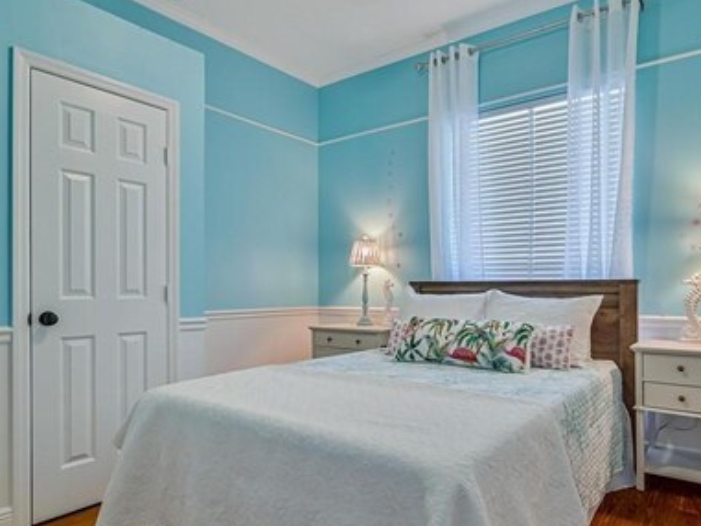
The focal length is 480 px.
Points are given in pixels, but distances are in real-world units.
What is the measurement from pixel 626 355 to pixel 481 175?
158 cm

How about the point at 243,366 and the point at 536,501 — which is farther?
the point at 243,366

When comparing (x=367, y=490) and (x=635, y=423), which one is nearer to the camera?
(x=367, y=490)

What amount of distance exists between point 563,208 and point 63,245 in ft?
9.37

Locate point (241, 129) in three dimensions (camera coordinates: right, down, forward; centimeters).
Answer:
(-81, -102, 395)

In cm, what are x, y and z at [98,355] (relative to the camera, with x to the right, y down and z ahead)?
(-129, 50, 264)

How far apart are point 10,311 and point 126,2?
7.00ft

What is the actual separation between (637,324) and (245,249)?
2.84 meters

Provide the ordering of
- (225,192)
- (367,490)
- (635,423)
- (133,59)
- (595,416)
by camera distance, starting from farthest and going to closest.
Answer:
(225,192), (133,59), (635,423), (595,416), (367,490)

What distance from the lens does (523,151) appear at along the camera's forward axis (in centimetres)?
325

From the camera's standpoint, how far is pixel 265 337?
4045 millimetres

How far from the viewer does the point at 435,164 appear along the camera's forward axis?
355cm

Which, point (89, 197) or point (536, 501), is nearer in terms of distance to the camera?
point (536, 501)

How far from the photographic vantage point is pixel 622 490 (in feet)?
7.67

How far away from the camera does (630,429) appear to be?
2.41 metres

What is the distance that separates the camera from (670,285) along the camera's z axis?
2.60 m

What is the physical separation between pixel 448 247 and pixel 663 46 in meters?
1.77

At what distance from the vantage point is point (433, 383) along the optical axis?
202 cm

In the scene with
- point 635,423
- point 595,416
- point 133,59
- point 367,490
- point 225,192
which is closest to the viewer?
point 367,490

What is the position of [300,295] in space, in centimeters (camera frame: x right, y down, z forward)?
(-41, 31, 438)

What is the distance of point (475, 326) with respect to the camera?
2.50 m

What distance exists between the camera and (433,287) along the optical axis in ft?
11.3

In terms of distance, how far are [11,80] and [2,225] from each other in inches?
25.9
